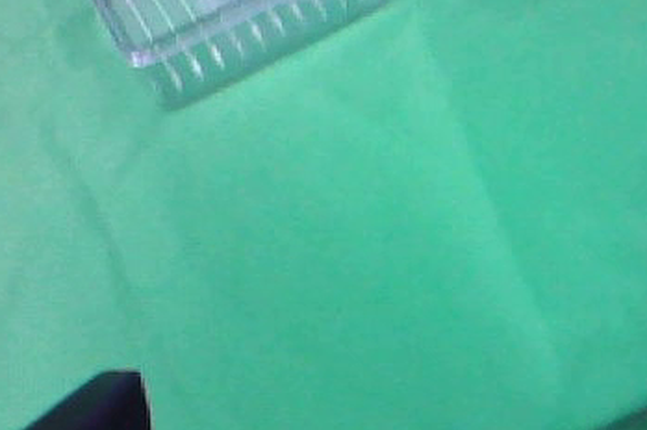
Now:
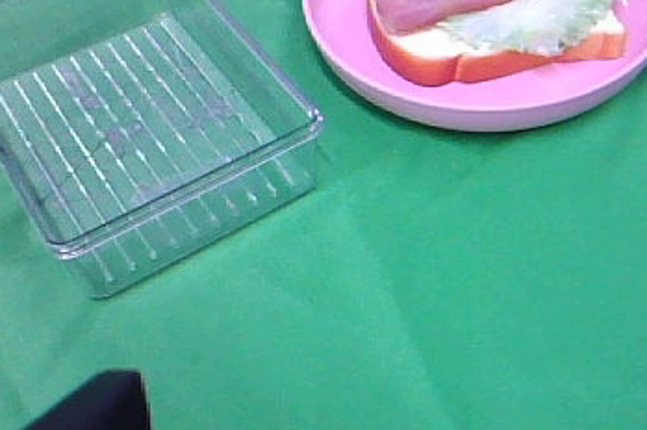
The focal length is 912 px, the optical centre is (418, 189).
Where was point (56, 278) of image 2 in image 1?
[127, 84]
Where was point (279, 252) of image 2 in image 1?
[347, 70]
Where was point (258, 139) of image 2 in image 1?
out of view
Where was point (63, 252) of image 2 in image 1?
[134, 59]
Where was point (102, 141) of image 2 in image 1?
out of view
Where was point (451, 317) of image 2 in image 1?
[519, 149]
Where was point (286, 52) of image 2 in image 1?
out of view
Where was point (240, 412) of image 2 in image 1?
[307, 230]
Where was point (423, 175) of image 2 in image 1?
out of view
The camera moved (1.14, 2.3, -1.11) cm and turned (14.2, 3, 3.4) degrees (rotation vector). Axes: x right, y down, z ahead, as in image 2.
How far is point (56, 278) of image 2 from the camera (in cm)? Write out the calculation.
Same point in image 1: (127, 84)
Lens distortion: small
With the camera's turn undone = (127, 84) rotated by (-14.2, -3, -3.4) degrees = (73, 331)
Shift in y = 331 - 278 = 53 px
Pixels from centre = 331 - 189 = 142 px
Depth = (focal length × move down - pixels from centre × move ahead) / shift = (912 × 2.3 - 142 × (-1.11)) / 53 = (2097.6 - (-157.62)) / 53 = 2255.22 / 53 = 42.6 cm
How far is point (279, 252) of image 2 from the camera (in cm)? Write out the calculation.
Same point in image 1: (347, 70)
Lens distortion: small
With the camera's turn undone = (347, 70) rotated by (-14.2, -3, -3.4) degrees = (298, 303)
Shift in y = 303 - 252 = 51 px
Pixels from centre = 303 - 189 = 114 px
Depth = (focal length × move down - pixels from centre × move ahead) / shift = (912 × 2.3 - 114 × (-1.11)) / 51 = (2097.6 - (-126.54)) / 51 = 2224.14 / 51 = 43.6 cm
